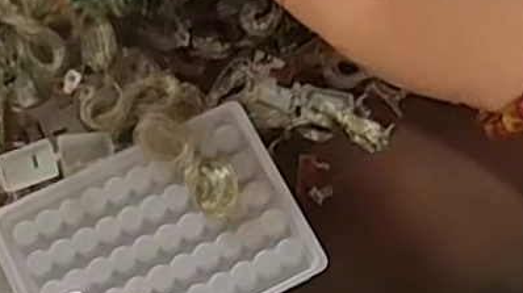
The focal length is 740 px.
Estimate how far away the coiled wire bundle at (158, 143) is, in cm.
35.0
